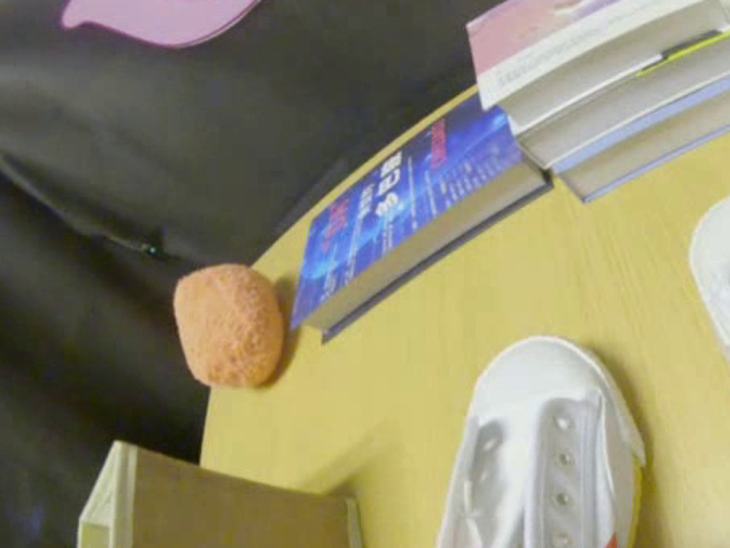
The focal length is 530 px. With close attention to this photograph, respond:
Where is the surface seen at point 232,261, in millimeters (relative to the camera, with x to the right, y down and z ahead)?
(-233, -34, 914)

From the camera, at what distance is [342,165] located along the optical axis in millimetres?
814

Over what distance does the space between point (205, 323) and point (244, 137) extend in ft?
1.250

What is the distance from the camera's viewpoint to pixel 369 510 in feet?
1.033

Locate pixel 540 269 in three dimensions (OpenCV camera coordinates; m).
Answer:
(0.109, -0.004, 0.320)

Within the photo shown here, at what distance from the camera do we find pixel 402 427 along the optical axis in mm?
334

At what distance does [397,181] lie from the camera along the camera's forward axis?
1.561ft

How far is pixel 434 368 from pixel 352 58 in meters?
0.557

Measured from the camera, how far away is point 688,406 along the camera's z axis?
186mm

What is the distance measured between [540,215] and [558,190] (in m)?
0.025

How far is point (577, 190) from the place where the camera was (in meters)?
0.324

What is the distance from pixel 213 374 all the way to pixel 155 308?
1.294ft

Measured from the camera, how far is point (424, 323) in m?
0.385

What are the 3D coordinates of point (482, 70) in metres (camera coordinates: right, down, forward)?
(0.067, -0.169, 0.350)

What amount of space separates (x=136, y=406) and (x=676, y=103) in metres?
0.781

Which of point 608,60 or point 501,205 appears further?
point 501,205

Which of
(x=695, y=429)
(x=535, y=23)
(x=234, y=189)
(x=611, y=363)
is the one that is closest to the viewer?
(x=695, y=429)

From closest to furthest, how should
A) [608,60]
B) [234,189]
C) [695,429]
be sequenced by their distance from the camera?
[695,429] < [608,60] < [234,189]

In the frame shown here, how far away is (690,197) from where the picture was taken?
261 millimetres

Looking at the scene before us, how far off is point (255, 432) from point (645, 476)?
42.3 centimetres

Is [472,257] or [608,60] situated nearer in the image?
[608,60]

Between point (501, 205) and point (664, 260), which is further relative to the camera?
point (501, 205)

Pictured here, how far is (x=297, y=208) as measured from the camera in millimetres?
859
